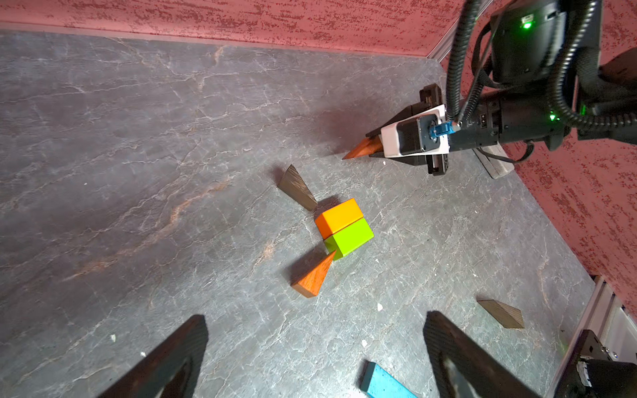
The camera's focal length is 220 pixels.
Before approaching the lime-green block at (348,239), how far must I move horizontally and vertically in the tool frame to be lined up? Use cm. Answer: Right by 4.3 centimeters and down by 9.3 centimeters.
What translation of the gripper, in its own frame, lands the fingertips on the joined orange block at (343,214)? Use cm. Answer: Right by 3.9 centimeters, down by 7.2 centimeters and forward by 20.5 centimeters.
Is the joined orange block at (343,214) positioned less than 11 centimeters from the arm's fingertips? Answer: No.
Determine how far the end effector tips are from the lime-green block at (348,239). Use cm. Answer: Approximately 20.7 centimeters.
